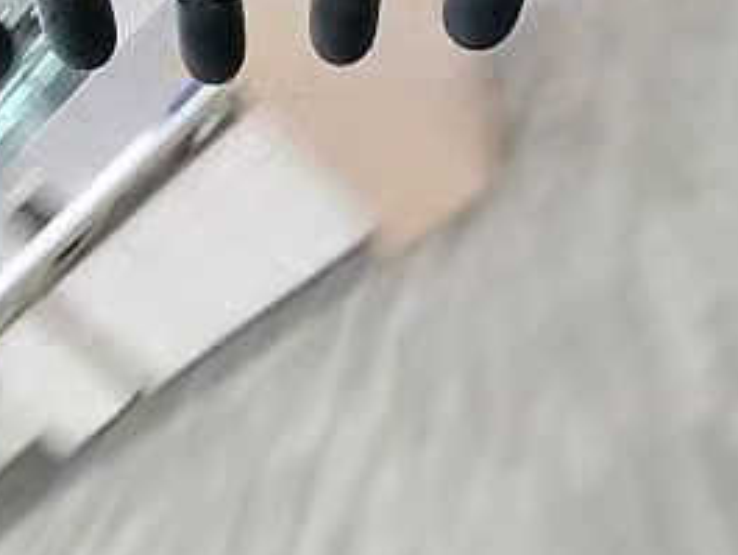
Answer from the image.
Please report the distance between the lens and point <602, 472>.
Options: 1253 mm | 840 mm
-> 1253 mm
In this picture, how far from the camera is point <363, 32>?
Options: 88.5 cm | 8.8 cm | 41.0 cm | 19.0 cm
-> 19.0 cm
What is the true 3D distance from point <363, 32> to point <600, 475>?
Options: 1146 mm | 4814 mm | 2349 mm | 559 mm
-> 1146 mm
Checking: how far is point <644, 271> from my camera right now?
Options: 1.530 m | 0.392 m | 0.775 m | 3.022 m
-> 1.530 m
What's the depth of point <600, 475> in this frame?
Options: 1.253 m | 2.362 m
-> 1.253 m
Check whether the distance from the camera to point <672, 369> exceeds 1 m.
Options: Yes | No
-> Yes
